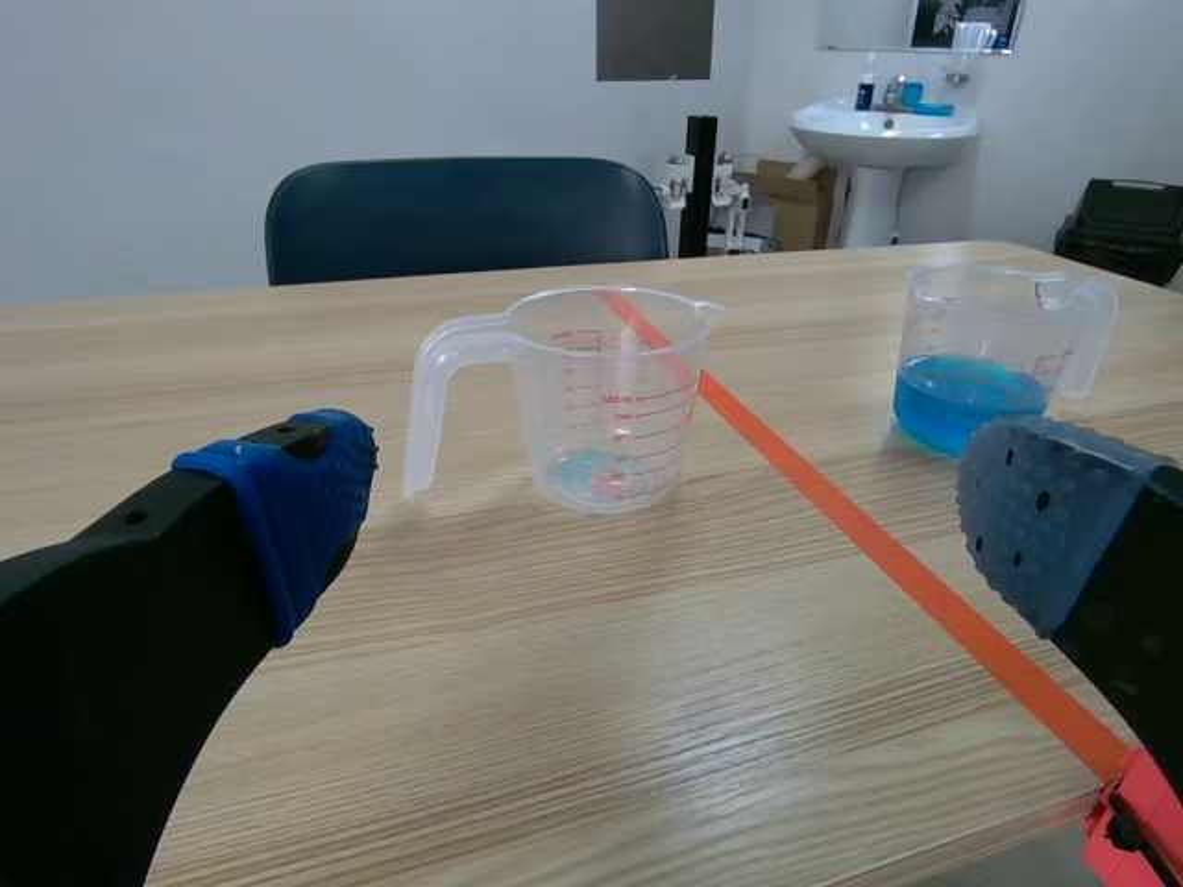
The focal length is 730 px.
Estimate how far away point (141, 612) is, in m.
0.074
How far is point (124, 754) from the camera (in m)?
0.073
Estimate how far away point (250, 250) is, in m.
1.977
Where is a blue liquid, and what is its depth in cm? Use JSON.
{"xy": [947, 396], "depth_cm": 38.5}
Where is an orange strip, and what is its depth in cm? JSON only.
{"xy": [1074, 725], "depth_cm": 23.9}
